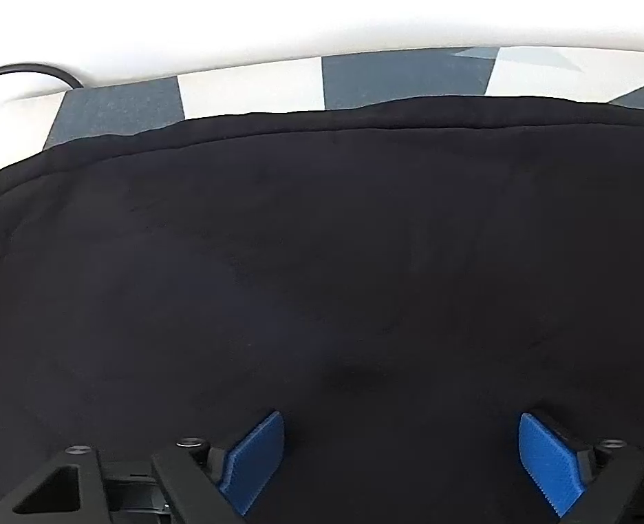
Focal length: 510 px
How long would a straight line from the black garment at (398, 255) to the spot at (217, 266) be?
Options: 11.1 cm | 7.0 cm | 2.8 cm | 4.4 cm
7.0 cm
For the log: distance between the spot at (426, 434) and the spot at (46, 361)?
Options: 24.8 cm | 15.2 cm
15.2 cm
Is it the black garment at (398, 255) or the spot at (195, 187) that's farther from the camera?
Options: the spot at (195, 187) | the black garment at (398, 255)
the spot at (195, 187)
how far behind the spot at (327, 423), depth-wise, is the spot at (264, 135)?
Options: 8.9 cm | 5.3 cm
8.9 cm
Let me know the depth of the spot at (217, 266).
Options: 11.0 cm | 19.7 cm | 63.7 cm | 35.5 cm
19.7 cm
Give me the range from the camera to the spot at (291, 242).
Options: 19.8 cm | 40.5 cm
19.8 cm
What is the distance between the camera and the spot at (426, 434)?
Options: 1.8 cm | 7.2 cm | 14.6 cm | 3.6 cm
14.6 cm
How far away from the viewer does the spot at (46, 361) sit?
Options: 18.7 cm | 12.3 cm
18.7 cm
